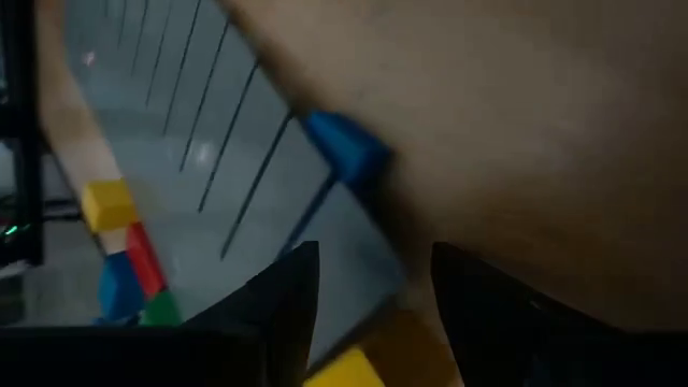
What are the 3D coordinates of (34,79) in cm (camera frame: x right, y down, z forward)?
(-39.4, -14.6, 43.5)

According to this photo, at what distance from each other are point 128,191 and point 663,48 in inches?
12.13

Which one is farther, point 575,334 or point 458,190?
point 458,190

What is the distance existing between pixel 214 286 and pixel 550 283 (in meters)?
0.167

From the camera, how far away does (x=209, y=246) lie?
19.4 cm

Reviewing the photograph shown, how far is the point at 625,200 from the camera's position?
82mm

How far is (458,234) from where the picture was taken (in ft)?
0.361

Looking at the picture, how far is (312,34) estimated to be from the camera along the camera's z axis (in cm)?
13.6

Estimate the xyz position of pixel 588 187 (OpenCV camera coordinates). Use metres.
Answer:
(0.061, -0.002, 0.086)

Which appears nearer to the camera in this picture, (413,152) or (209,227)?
(413,152)

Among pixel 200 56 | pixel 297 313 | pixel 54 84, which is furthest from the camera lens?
pixel 54 84

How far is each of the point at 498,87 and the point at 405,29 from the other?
0.036 metres

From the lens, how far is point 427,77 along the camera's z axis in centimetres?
10.9

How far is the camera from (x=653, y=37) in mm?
75

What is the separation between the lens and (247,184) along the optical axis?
0.530ft

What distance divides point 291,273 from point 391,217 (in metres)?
0.056

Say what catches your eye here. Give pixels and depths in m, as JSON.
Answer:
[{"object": "blue block", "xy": [344, 145], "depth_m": 0.121}, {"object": "yellow block", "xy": [349, 368], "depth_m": 0.114}]

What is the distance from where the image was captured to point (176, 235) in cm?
22.0
